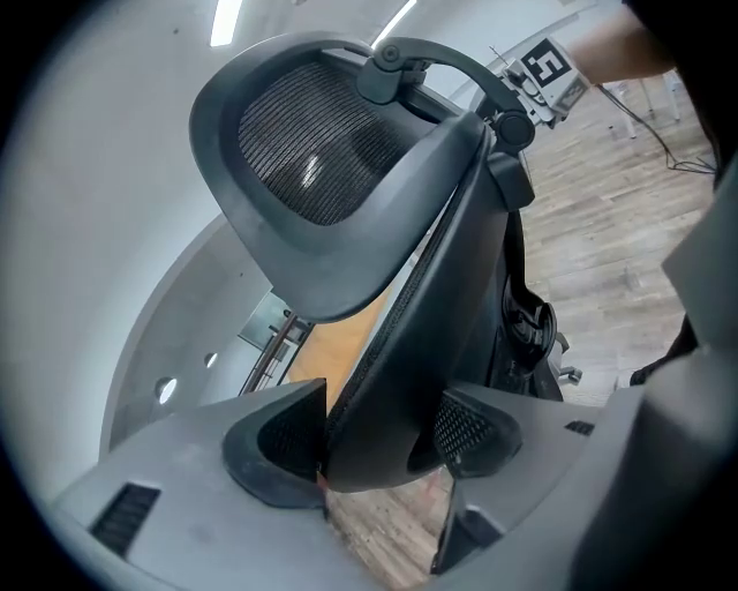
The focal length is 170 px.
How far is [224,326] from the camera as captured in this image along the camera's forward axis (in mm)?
5326

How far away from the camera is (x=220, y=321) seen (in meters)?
5.074
